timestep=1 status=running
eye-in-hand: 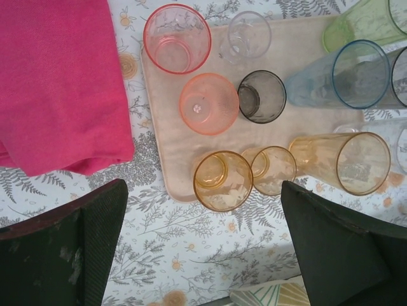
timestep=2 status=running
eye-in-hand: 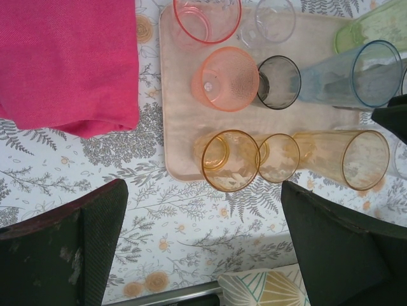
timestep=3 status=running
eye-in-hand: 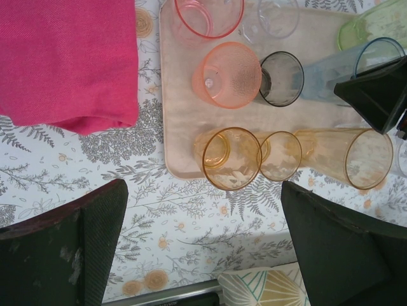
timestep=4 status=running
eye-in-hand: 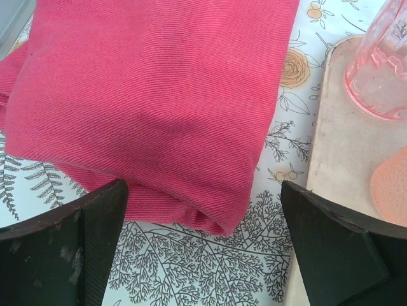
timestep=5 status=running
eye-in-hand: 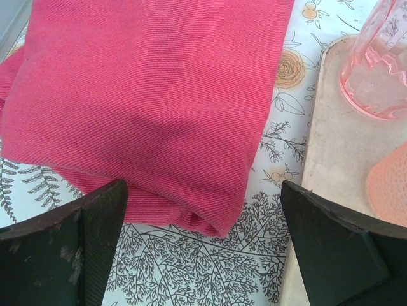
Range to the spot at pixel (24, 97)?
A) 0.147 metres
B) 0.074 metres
A)
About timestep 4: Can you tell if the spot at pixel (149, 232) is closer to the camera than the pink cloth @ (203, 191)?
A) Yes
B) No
B)
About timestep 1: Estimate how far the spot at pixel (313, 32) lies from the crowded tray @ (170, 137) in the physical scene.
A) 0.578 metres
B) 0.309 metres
B)
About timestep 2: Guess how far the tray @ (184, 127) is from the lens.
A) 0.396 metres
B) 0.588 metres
A)
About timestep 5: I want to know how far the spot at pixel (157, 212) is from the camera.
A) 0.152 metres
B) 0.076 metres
A)
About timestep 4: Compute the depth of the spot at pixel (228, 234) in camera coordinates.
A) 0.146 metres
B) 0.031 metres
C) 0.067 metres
A)
